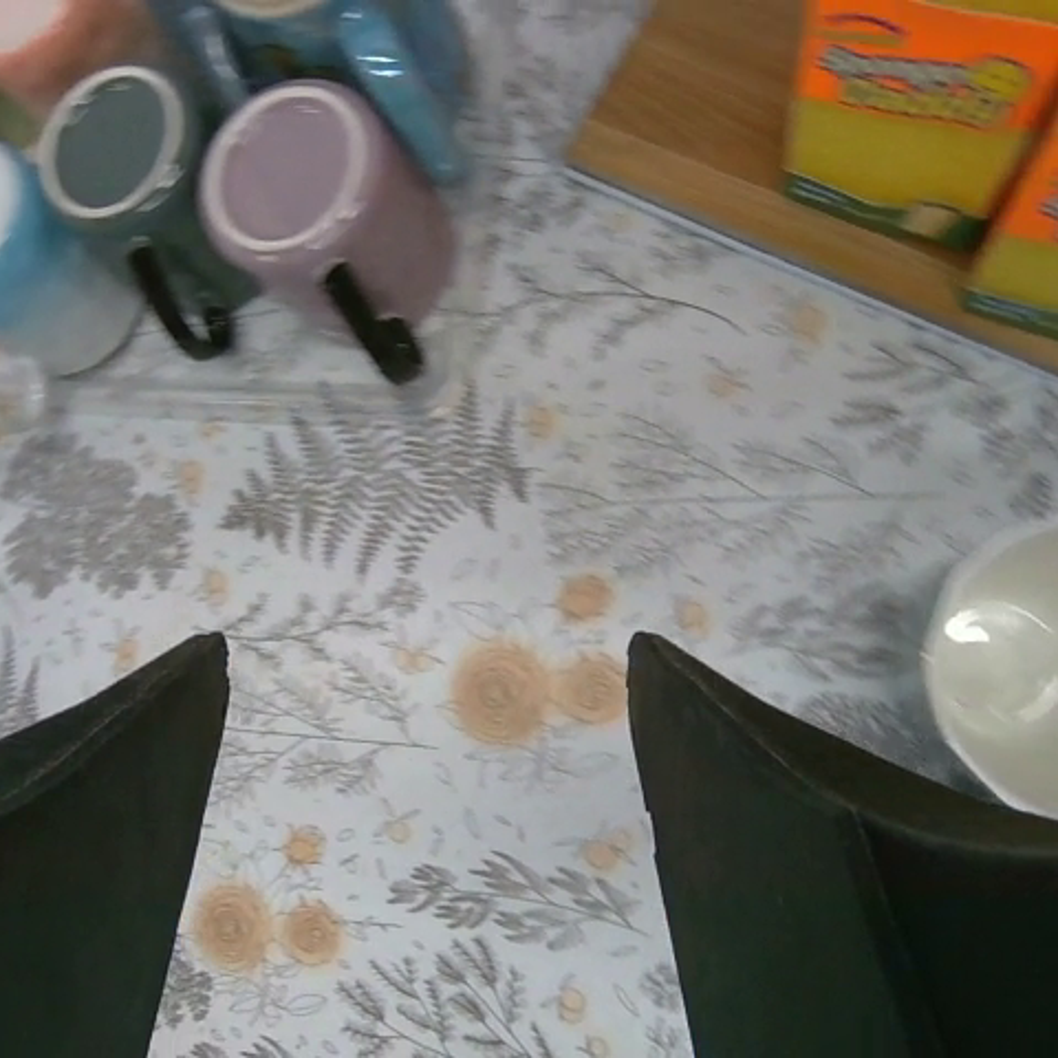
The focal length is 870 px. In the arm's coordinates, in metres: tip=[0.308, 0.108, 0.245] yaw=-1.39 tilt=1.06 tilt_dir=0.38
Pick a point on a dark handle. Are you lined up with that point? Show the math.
Dark handle: at (384, 336)
Spot straight below the gripper: (613, 667)
Offset right in the image ≈ -0.081 m
Offset up in the image ≈ 0.135 m
Image right, in the arm's axes = (cos(yaw), sin(yaw)) = (cos(-1.39), sin(-1.39)) = (0.180, -0.984)
Image up, in the arm's axes = (-sin(yaw), cos(yaw)) = (0.984, 0.180)
Move = offset right · image right + offset up · image up = -0.081 · (0.180, -0.984) + 0.135 · (0.984, 0.180) = (0.118, 0.104) m
New position = tip + move = (0.308, 0.108) + (0.118, 0.104) = (0.426, 0.212) m
Length of the move = √(0.118² + 0.104²) = 0.157 m
Lined up (within 0.02 m)? 0.157 ≥ 0.02, so no
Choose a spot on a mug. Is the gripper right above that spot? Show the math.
Mug: at (316, 203)
Spot straight below the gripper: (613, 667)
Offset right in the image ≈ -0.096 m
Offset up in the image ≈ 0.178 m
Image right, in the arm's axes = (cos(yaw), sin(yaw)) = (cos(-1.39), sin(-1.39)) = (0.180, -0.984)
Image up, in the arm's axes = (-sin(yaw), cos(yaw)) = (0.984, 0.180)
Move = offset right · image right + offset up · image up = -0.096 · (0.180, -0.984) + 0.178 · (0.984, 0.180) = (0.158, 0.127) m
New position = tip + move = (0.308, 0.108) + (0.158, 0.127) = (0.466, 0.235) m
Length of the move = √(0.158² + 0.127²) = 0.203 m
Lined up (within 0.02 m)? 0.203 ≥ 0.02, so no
